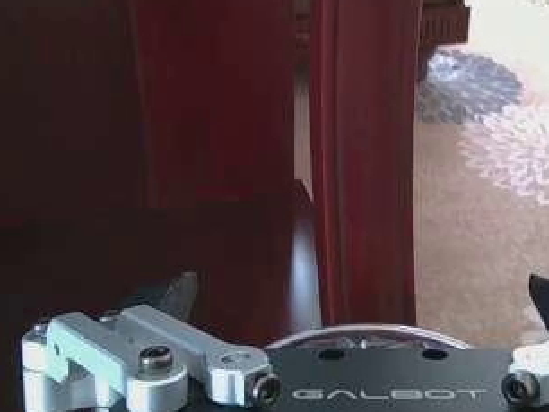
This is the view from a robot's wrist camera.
From the viewpoint of this photo, the spot at (255, 231) is 86.3 cm away.
Relative to the camera, the spot at (130, 135) sits at a depth of 83.6 cm.
The distance from the spot at (230, 267) to the spot at (271, 174) is 15.4 cm.
